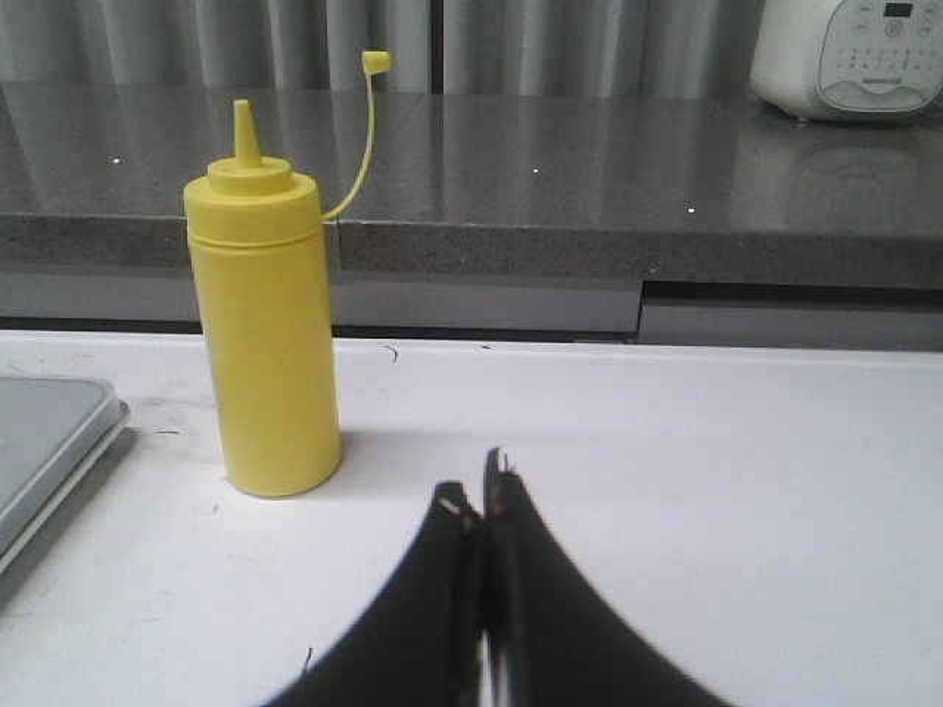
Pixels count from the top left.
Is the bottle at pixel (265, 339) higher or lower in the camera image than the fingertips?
Higher.
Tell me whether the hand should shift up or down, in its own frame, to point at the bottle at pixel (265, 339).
down
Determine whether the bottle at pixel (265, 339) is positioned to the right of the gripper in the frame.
No.
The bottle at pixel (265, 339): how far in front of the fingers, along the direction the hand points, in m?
0.22
